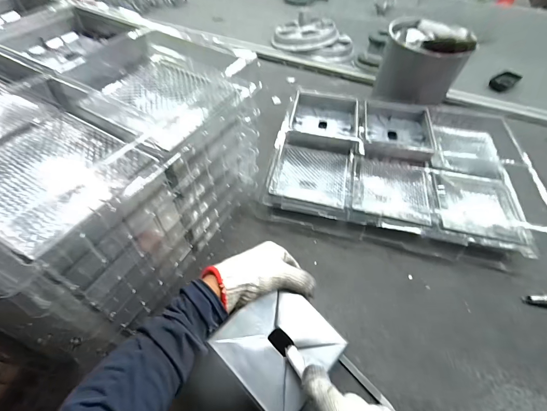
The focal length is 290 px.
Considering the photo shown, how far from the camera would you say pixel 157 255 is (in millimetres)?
351

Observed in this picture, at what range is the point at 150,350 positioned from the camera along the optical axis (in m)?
0.281

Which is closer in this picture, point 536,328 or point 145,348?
point 145,348

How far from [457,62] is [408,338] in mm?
578

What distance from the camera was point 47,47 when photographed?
0.401m

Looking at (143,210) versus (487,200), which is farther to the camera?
(487,200)

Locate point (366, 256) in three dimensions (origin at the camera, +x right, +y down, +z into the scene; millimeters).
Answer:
(158, 87, 493)

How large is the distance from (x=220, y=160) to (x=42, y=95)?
0.657ft

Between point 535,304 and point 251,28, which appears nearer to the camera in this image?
point 535,304

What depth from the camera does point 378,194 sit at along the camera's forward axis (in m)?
0.555

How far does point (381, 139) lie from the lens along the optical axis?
61.7cm

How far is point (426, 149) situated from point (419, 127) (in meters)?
0.070

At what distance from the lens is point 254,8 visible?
118.3 centimetres

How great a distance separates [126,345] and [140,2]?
122.7 cm

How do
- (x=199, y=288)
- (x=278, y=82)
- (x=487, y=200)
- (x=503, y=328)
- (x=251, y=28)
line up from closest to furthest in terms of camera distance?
(x=199, y=288), (x=503, y=328), (x=487, y=200), (x=278, y=82), (x=251, y=28)

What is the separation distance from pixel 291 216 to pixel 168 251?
232mm

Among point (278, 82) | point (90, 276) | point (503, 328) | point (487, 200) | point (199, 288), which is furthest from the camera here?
point (278, 82)

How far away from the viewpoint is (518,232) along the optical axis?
0.498 m

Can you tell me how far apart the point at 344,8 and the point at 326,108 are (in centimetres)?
85.7

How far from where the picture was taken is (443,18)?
1247 mm

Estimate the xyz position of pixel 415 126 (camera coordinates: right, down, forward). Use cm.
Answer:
(30.8, -17.2, 64.3)

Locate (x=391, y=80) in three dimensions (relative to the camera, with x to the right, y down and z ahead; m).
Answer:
(0.272, -0.288, 0.683)

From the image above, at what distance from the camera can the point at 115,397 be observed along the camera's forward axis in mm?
246
